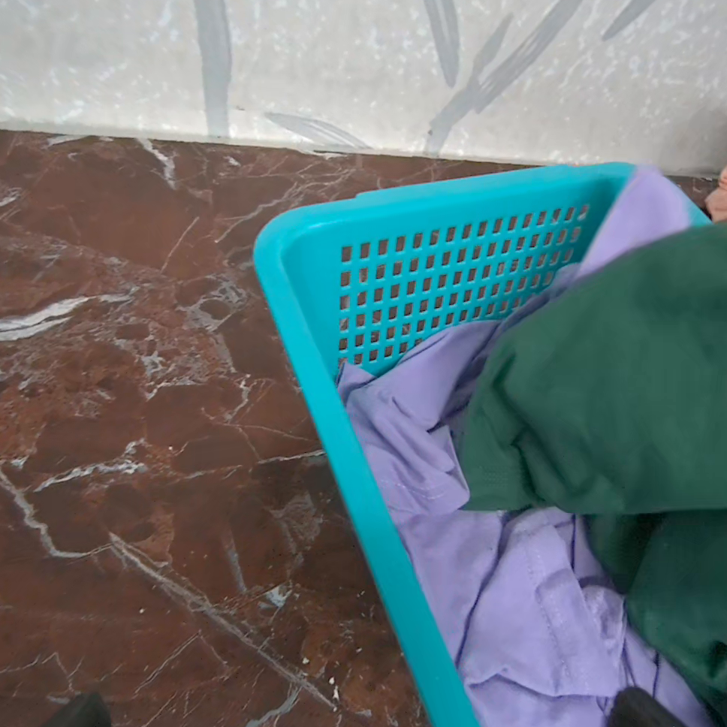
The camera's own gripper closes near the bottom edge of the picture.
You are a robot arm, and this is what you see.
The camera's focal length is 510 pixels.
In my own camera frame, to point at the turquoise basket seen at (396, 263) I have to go up.
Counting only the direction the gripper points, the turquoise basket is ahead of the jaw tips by 9 inches.
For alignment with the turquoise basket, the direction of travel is right.
